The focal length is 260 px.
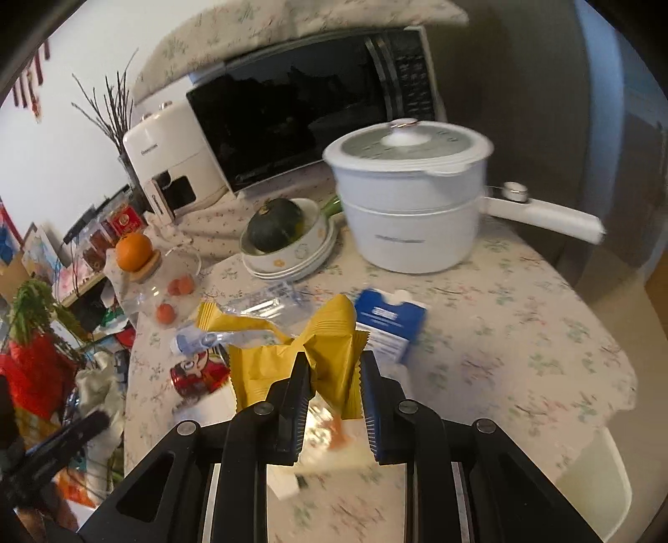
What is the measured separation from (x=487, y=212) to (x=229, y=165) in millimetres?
453

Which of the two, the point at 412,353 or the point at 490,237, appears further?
the point at 490,237

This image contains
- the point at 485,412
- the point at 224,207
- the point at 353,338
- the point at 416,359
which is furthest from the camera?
the point at 224,207

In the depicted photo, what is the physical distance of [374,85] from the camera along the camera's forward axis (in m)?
0.350

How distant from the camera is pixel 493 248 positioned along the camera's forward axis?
0.368 meters

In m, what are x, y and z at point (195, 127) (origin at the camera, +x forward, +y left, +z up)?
(0.440, 0.326, 0.386)

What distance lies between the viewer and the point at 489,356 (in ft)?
0.857

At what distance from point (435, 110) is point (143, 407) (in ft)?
2.575

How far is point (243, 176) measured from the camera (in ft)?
1.446

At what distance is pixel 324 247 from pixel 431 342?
217mm

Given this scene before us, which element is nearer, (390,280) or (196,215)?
(390,280)

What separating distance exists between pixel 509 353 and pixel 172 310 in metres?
0.576

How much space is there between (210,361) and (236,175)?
34.8 cm

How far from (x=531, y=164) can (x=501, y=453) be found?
58.2 cm

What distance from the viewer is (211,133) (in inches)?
14.26

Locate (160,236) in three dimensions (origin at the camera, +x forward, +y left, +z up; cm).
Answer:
(53.8, 44.9, 14.7)

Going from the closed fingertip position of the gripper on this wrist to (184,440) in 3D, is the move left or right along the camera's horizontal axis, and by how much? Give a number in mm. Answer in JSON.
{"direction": "left", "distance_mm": 46}

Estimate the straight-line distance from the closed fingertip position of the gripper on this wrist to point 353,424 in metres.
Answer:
0.141

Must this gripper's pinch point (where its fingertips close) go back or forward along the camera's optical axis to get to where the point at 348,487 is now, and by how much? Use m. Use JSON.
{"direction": "forward", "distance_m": 0.081}

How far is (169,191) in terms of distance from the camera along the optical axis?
1.579 ft

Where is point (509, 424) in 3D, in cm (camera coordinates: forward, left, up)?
(20.2, -18.6, -14.0)

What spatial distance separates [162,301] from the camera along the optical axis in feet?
1.425

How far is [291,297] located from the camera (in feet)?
1.146

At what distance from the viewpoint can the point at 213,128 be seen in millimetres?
356

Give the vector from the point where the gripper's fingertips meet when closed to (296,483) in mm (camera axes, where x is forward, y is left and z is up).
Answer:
(94, 44, -171)

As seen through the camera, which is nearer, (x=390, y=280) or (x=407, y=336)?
(x=407, y=336)

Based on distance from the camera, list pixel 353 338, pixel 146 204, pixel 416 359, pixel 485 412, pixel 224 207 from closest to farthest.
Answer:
pixel 353 338 < pixel 485 412 < pixel 416 359 < pixel 224 207 < pixel 146 204
